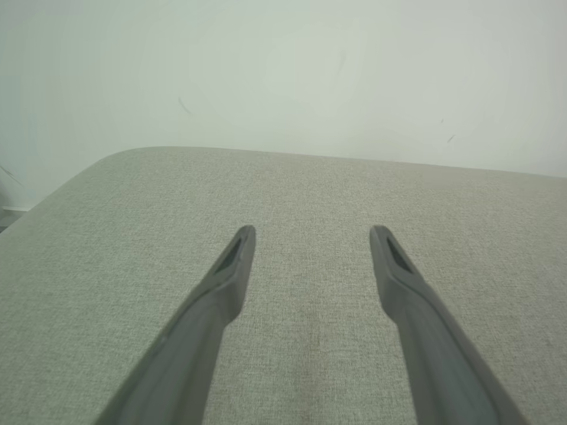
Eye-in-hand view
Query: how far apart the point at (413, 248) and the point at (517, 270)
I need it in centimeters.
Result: Approximately 9.5cm.
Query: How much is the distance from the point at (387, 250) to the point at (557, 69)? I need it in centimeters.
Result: Approximately 71.8cm.
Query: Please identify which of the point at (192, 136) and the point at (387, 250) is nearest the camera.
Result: The point at (387, 250).
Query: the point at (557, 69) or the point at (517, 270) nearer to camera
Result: The point at (517, 270).
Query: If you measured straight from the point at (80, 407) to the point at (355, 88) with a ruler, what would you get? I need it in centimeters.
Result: Approximately 57.7cm.
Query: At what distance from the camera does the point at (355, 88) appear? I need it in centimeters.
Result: Approximately 54.6cm.
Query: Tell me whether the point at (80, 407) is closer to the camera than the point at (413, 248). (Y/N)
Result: Y.
